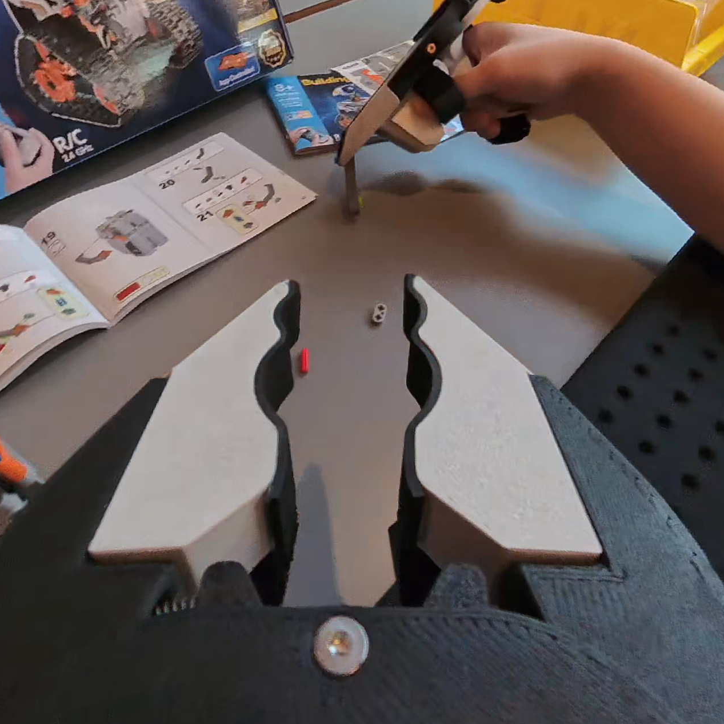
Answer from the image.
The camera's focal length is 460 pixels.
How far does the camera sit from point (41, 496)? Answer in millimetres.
approximately 72mm
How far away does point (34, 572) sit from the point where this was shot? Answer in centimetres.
approximately 6.3cm
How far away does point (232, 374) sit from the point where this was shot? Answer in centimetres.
approximately 9.5cm
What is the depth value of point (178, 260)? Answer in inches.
approximately 12.4in
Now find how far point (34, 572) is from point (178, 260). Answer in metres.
approximately 0.285m
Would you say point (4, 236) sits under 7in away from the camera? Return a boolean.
false
